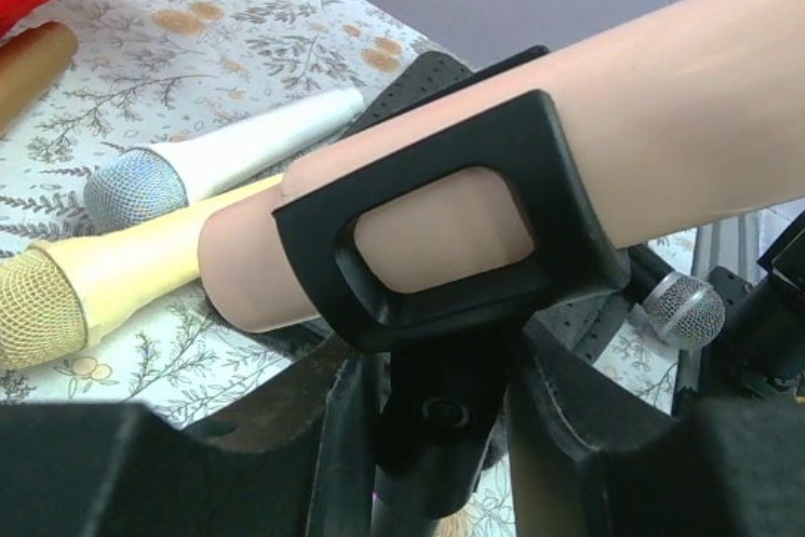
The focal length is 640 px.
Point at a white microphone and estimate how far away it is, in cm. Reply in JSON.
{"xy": [169, 173], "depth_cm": 31.6}
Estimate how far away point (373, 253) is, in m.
0.10
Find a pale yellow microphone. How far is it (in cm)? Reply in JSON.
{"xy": [59, 295], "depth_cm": 24.4}
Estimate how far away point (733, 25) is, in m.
0.08
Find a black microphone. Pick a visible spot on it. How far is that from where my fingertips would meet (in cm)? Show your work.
Where the fingertips would meet: at (447, 304), depth ≈ 14.9 cm
Black microphone: at (682, 305), depth ≈ 42.7 cm
Forward = object depth − fingertip depth = 42.7 − 14.9 = 27.8 cm
Right of the fingertips ≈ 15.4 cm
Down from the fingertips ≈ 3.6 cm
Straight-line distance = √(forward² + right² + down²) = √(27.8² + 15.4² + 3.6²) = 32.0 cm
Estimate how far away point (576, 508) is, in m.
0.05
